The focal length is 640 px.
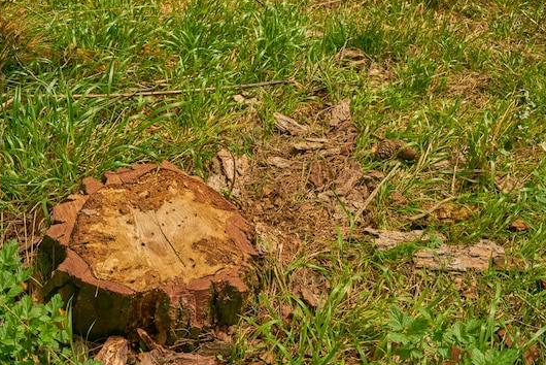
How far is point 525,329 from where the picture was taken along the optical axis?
9.36ft

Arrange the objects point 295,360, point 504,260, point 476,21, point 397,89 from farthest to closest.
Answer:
point 476,21
point 397,89
point 504,260
point 295,360

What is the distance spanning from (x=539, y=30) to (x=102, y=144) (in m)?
3.40

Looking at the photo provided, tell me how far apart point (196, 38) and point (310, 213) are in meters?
1.39

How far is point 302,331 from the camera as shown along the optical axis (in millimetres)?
2680

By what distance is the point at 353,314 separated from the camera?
278 centimetres

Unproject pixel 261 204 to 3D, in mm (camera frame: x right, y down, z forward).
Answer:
(-62, 116, 3336)

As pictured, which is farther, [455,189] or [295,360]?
[455,189]

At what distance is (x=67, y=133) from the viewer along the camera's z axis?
3144 mm

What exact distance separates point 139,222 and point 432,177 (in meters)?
1.70

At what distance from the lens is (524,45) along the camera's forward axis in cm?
465

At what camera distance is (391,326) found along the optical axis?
98.2 inches

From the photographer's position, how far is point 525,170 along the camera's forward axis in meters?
3.65

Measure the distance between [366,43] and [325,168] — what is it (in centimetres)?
121

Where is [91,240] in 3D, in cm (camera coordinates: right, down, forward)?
(-74, 24, 259)

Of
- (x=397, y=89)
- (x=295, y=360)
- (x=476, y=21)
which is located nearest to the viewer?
(x=295, y=360)

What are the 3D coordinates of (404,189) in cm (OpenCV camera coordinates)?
(71, 4, 347)

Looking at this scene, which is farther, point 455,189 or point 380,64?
point 380,64

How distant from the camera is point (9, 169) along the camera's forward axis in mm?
3009

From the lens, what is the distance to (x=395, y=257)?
10.2 feet

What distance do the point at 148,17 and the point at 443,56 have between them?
195cm

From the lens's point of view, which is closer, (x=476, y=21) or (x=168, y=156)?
(x=168, y=156)

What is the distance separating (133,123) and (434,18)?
8.10 ft
